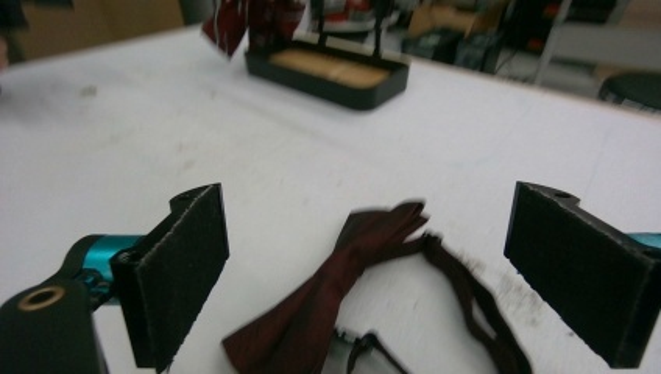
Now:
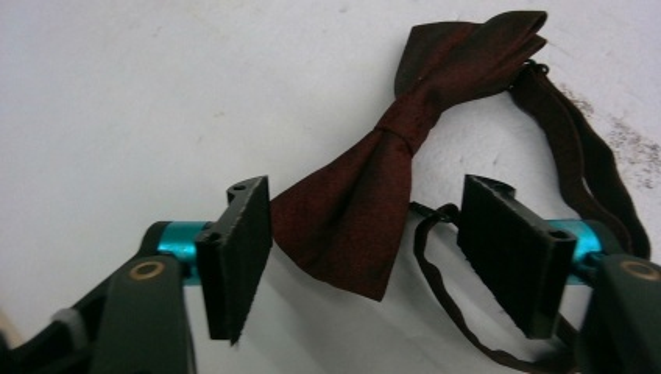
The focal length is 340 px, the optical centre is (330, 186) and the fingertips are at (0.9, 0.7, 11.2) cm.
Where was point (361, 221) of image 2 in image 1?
[297, 338]
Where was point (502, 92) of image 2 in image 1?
[416, 254]
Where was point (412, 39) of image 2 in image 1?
[348, 221]
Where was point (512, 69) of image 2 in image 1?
[408, 236]
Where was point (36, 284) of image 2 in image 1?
out of view
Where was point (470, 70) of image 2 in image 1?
[378, 236]
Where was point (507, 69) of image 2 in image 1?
[404, 235]
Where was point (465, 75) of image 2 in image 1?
[375, 239]
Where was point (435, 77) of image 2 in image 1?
[356, 240]
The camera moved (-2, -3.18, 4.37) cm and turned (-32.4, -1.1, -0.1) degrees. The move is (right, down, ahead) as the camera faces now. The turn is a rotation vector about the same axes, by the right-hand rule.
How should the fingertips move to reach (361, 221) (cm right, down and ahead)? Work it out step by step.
In image 1: (297, 338)
Lens distortion: small
With the camera's turn undone = (297, 338) rotated by (32.4, 1.1, 0.1) degrees = (306, 136)
Shift in y = 136 - 221 = -85 px
Pixels from centre = 136 - 186 = -50 px
Depth = (focal length · move down - pixels from centre · move ahead) / shift = (340 · (-3.18) - (-50) · 4.37) / (-85) = (-1081.2 - (-218.5)) / (-85) = -862.7 / (-85) = 10.1 cm
Right of the camera = (x - centre x) · depth / focal length = (361 - 330) · 10.1 / 340 = 0.9 cm
Down from the camera = (y - centre y) · depth / focal length = (221 - 186) · 10.1 / 340 = 1.0 cm
From the fingertips = (right, down, depth) - fingertips = (0.9, 1.0, 10.1) - (0.9, 0.7, 11.2) = (0.0, 0.3, -1.1) cm
Between the fingers? yes
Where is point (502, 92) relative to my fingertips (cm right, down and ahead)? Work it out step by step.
In image 1: (416, 254)
Lens distortion: small
With the camera's turn undone = (416, 254) rotated by (32.4, 1.1, 0.1) degrees = (428, 55)
Shift in x = 428 - 502 = -74 px
Pixels from centre = 428 - 330 = 98 px
Depth = (focal length · move right - pixels from centre · move ahead) / shift = (340 · (-2) - 98 · 4.37) / (-74) = (-680 - 428.26) / (-74) = -1108.26 / (-74) = 15.0 cm
Right of the camera = (x - centre x) · depth / focal length = (502 - 330) · 15.0 / 340 = 7.6 cm
Down from the camera = (y - centre y) · depth / focal length = (92 - 186) · 15.0 / 340 = -4.1 cm
From the fingertips = (right, down, depth) - fingertips = (7.6, -4.1, 15.0) - (0.9, 0.7, 11.2) = (6.7, -4.8, 3.8) cm
Between the fingers? no
